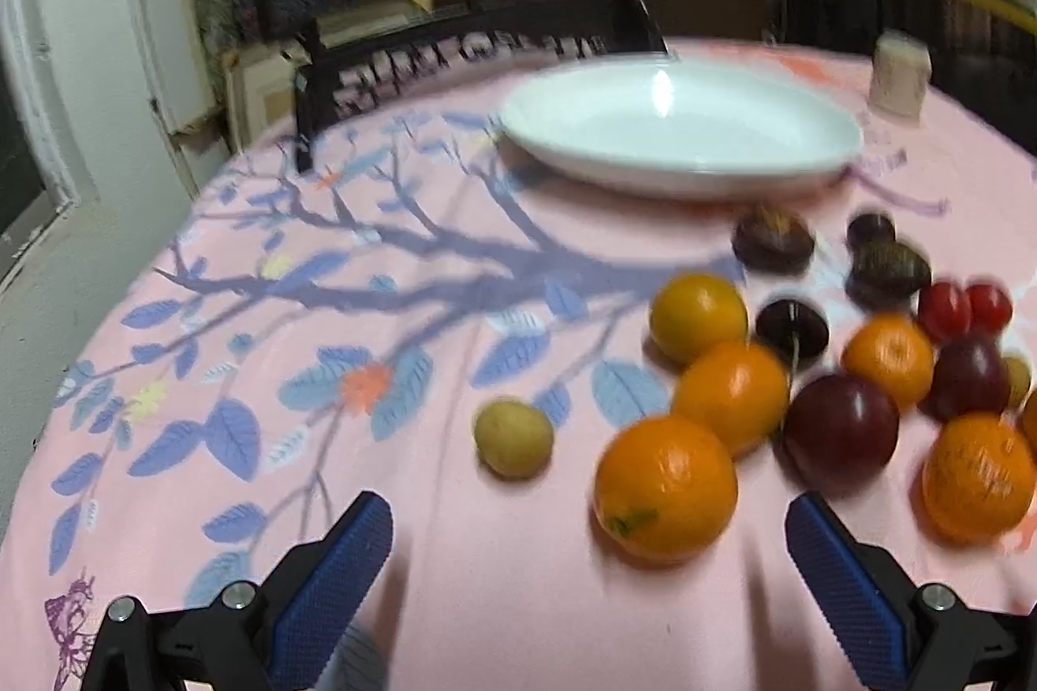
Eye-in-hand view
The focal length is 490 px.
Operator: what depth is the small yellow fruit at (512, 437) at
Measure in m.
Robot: 0.146 meters
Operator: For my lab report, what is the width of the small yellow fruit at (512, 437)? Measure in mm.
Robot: 26 millimeters
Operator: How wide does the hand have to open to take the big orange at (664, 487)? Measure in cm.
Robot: 3.8 centimeters
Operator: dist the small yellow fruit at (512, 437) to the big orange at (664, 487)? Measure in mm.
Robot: 52 millimeters
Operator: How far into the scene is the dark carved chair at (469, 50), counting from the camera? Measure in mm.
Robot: 409 millimeters
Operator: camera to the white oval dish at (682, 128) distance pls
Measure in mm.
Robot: 329 millimeters
